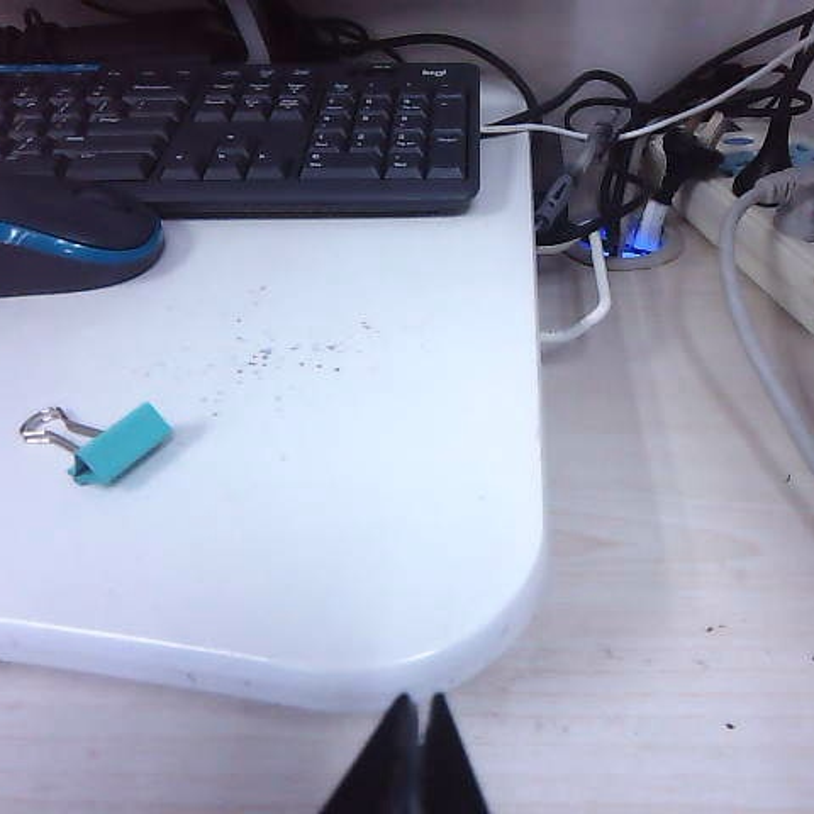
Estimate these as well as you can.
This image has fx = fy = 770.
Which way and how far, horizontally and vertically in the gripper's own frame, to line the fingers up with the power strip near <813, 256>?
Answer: Right by 6.3 inches, then down by 2.3 inches.
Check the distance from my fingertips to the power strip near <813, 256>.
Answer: 13.9 inches.
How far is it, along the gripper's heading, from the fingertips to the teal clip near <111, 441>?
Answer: 4.7 inches.
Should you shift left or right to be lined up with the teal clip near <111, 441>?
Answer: Left.
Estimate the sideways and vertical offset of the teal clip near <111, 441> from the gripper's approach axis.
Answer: Left by 4.1 inches, then down by 1.7 inches.
